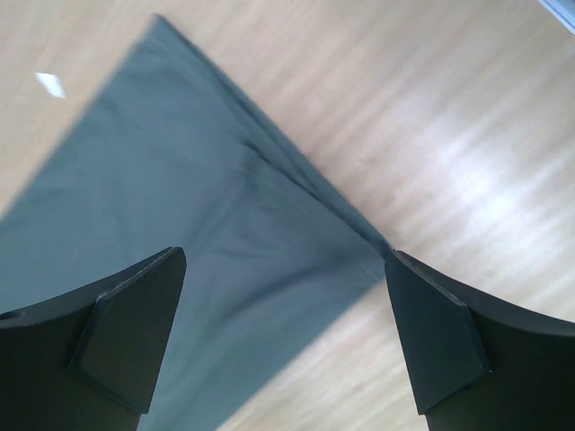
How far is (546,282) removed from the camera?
0.238 meters

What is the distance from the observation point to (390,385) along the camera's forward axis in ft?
0.895

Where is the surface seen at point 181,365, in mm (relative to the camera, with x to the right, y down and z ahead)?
(-96, 135, 315)

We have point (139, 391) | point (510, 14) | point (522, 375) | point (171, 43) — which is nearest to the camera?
point (522, 375)

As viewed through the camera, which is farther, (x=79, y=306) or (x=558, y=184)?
(x=558, y=184)

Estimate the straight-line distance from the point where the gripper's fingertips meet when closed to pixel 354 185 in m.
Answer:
0.128

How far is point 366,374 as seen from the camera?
27.6cm

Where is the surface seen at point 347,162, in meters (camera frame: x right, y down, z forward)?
(0.043, -0.039, 0.259)

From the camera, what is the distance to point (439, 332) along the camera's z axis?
97 millimetres

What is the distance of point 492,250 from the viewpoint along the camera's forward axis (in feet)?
0.797

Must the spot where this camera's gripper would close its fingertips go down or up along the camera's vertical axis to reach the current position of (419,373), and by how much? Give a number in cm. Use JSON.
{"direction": "down", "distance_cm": 3.3}

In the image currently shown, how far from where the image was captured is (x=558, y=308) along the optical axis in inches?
9.38

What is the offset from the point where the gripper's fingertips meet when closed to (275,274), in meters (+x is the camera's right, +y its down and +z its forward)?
(-0.008, 0.029, 0.133)

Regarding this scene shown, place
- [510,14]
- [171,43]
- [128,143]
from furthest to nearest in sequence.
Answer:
[128,143] → [171,43] → [510,14]

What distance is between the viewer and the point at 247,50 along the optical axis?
10.46 inches

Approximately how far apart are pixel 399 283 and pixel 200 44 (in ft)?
0.788

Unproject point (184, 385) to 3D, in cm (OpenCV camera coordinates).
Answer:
(-9.5, 15.5, 31.7)

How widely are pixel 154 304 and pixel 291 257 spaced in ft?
0.544

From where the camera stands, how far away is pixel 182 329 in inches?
12.22

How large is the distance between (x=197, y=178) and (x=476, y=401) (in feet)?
0.826

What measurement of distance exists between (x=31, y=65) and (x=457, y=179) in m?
0.372

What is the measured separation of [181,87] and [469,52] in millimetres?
212

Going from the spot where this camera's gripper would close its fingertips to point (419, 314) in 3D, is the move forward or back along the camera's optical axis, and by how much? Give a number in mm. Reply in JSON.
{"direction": "back", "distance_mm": 37}

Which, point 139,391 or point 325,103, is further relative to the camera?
point 325,103

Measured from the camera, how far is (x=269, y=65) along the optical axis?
10.37 inches

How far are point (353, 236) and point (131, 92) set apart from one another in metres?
0.218

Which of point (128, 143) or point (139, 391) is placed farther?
point (128, 143)
